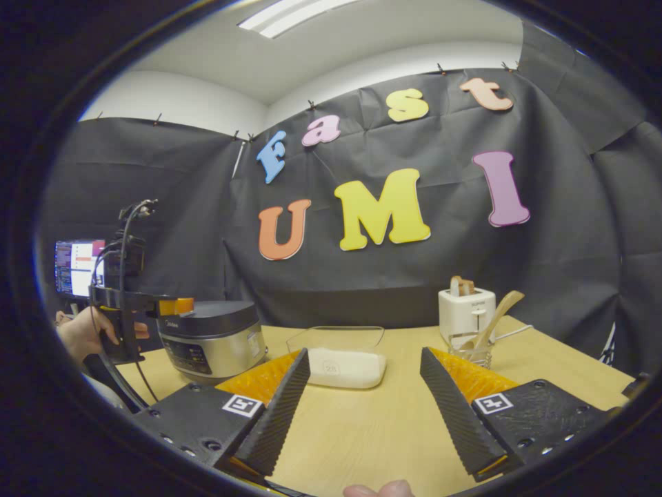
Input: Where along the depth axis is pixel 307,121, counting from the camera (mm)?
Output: About 1140 mm from the camera.
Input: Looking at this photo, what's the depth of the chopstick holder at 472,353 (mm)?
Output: That's 288 mm.
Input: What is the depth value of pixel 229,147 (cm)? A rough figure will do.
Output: 134 cm from the camera.
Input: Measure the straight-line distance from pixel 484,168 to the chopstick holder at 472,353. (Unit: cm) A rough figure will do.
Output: Estimated: 70 cm.
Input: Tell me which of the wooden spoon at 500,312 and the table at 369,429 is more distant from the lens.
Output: Looks like the wooden spoon.
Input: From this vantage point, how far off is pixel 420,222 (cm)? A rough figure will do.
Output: 75 cm or so.
